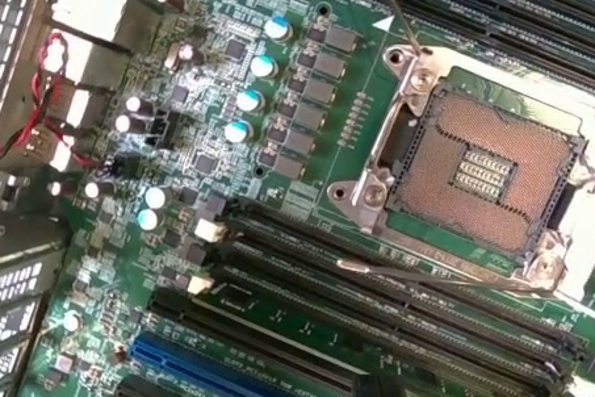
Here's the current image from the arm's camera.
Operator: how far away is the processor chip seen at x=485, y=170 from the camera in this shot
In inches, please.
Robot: It's roughly 7.8 inches from the lens.
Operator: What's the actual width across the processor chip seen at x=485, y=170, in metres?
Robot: Roughly 0.058 metres.
